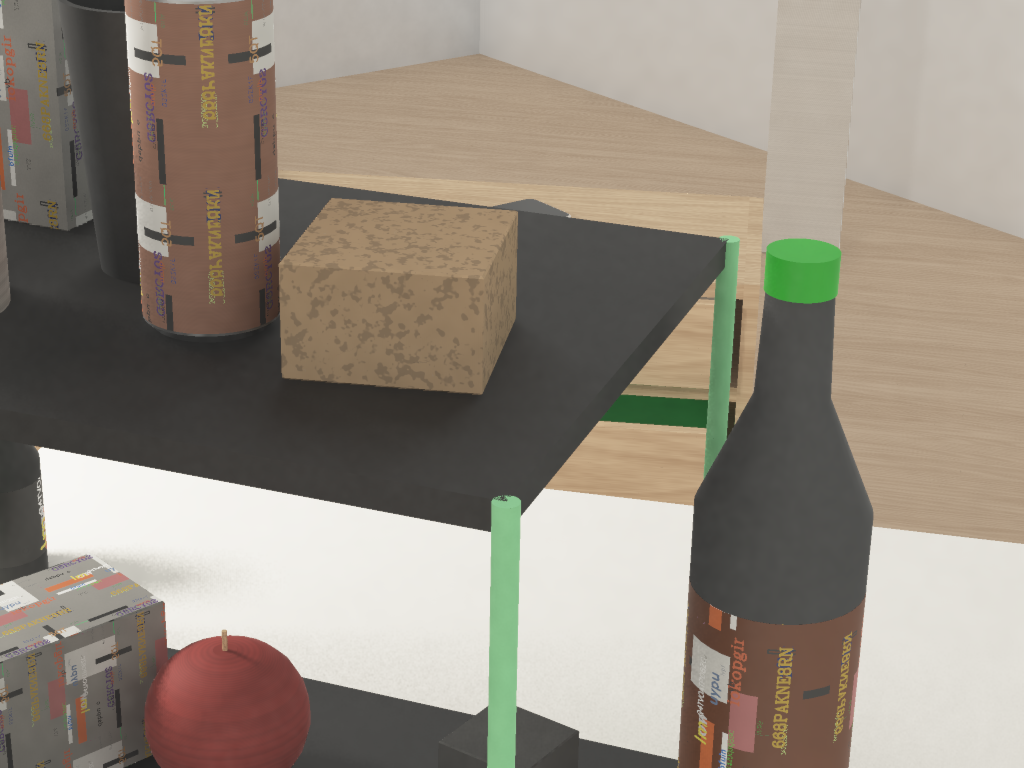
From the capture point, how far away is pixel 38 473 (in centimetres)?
114.9

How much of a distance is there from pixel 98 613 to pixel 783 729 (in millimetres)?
324

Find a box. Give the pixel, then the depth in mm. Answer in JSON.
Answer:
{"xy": [399, 295], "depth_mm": 708}

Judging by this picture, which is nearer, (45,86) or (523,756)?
(45,86)

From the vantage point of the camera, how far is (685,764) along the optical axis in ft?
2.937

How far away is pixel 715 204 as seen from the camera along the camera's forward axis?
208.0cm

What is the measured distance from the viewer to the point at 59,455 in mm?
1322

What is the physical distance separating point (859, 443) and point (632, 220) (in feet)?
2.978

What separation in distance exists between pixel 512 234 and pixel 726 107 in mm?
3500

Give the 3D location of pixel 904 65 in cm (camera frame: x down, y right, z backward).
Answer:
(-59.6, 73.5, -377.9)

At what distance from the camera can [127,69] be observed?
773mm

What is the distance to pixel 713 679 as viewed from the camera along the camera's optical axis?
862 mm

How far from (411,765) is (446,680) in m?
0.100

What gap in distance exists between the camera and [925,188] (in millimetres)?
3808

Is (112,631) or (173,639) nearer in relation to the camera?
(112,631)

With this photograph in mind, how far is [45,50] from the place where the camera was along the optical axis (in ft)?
2.764

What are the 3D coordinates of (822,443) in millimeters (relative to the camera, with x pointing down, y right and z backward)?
(24, 127, -826)

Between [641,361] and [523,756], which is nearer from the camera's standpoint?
[641,361]
